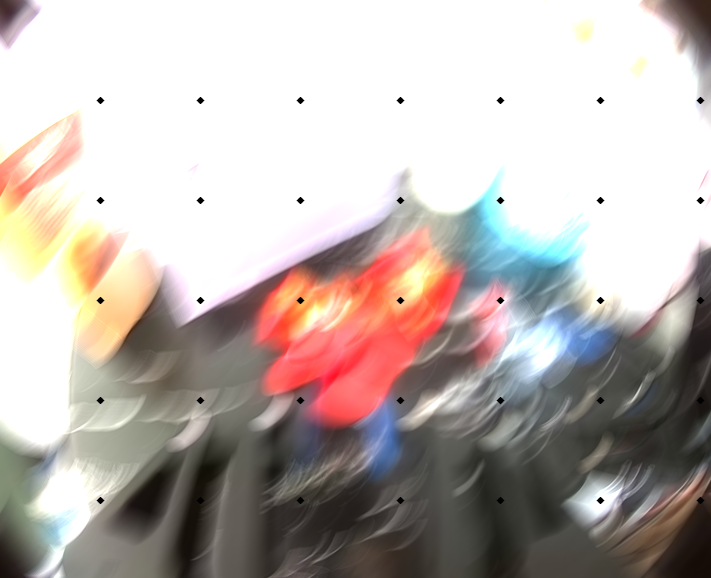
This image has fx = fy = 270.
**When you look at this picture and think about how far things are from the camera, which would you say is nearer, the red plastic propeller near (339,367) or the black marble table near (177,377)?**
The red plastic propeller

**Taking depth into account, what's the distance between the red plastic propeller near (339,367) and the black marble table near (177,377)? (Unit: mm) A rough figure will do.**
126 mm

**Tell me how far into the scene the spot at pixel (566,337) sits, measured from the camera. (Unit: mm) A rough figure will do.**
139 mm

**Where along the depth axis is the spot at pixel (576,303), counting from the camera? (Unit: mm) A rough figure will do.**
258 mm

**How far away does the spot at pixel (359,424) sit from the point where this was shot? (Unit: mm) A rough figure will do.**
153 mm

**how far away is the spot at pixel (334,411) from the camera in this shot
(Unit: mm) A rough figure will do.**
86 mm

